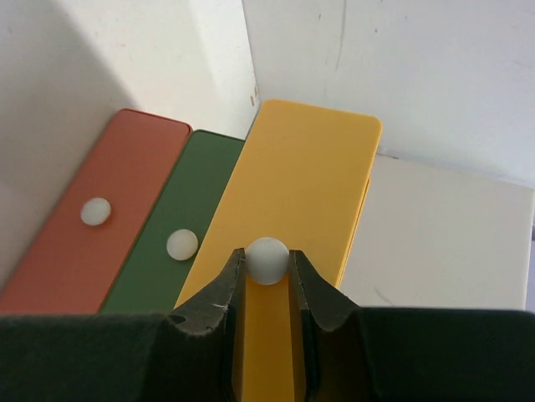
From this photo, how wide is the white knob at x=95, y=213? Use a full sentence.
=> To grasp the white knob at x=95, y=213, the gripper must open about 2 cm.
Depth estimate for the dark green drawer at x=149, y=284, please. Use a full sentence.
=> The dark green drawer at x=149, y=284 is at a depth of 22 cm.
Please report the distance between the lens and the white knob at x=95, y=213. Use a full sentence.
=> From the viewpoint of this photo, the white knob at x=95, y=213 is 24 cm away.
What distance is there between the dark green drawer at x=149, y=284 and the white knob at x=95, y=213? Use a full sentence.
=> The estimated distance from the white knob at x=95, y=213 to the dark green drawer at x=149, y=284 is 7 cm.
